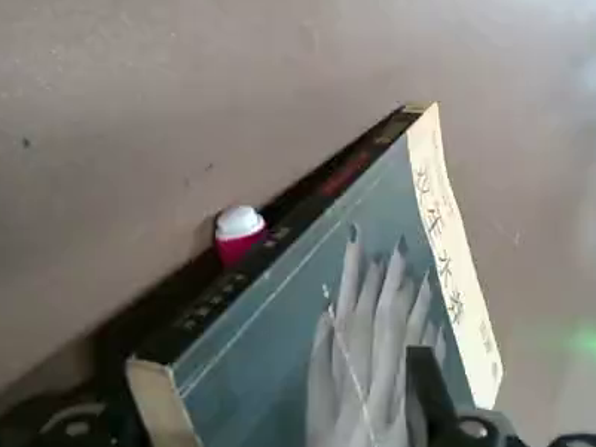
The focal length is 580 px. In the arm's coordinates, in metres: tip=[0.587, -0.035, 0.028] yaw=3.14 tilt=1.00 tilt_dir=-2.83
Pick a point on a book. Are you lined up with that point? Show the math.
Book: at (268, 391)
Where the gripper would land if lowered vertically: (294, 367)
Error right in the picture ≈ -0.015 m
Error up in the picture ≈ -0.003 m
Picture right, in the arm's axes = (cos(yaw), sin(yaw)) = (cos(3.14), sin(3.14)) = (-1.000, 0.002)
Picture up, in the arm's axes = (-sin(yaw), cos(yaw)) = (-0.002, -1.000)
Move = error right * picture right + error up * picture up = -0.015 * (-1.000, 0.002) + (-0.003) * (-0.002, -1.000) = (0.015, 0.003) m
New position = tip + move = (0.587, -0.035) + (0.015, 0.003) = (0.602, -0.032) m
Length of the move = sqrt(0.015^2 + 0.003^2) = 0.015 m
Lined up (within 0.02 m)? 0.015 < 0.02, so yes
